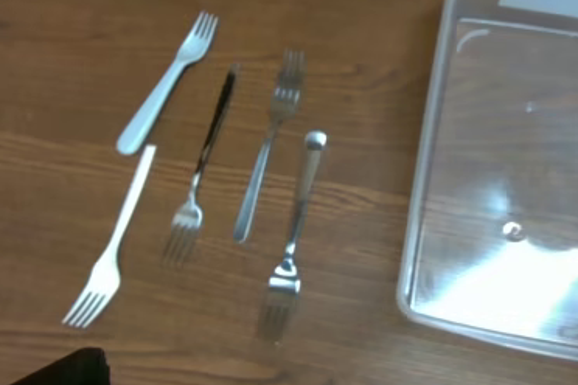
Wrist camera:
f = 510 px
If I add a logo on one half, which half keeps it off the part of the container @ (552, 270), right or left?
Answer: Left
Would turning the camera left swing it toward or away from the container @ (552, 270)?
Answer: Away from
